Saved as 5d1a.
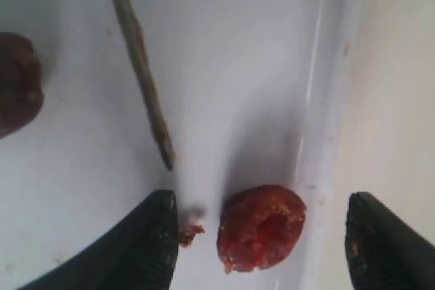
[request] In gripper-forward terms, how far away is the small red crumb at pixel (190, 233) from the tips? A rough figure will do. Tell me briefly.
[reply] 8 mm along the approach axis.
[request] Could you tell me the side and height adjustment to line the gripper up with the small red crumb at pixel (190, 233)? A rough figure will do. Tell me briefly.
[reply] That's 24 mm to the left and 10 mm down.
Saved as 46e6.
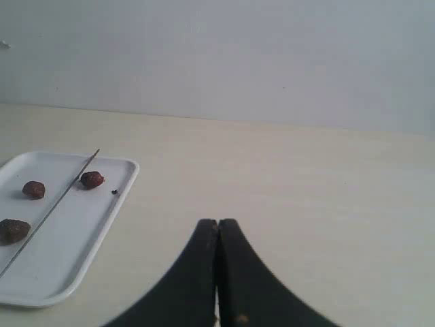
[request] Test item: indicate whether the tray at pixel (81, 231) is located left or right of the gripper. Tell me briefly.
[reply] That's left.
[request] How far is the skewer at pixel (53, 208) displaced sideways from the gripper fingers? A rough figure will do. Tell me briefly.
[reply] Looks like 206 mm to the left.
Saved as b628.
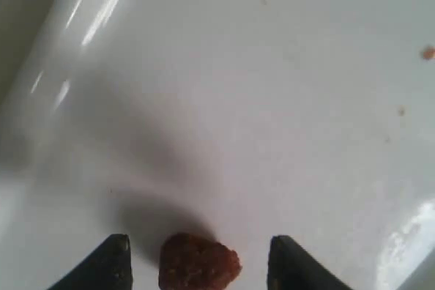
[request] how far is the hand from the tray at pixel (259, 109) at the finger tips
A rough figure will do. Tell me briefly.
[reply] 61 mm.
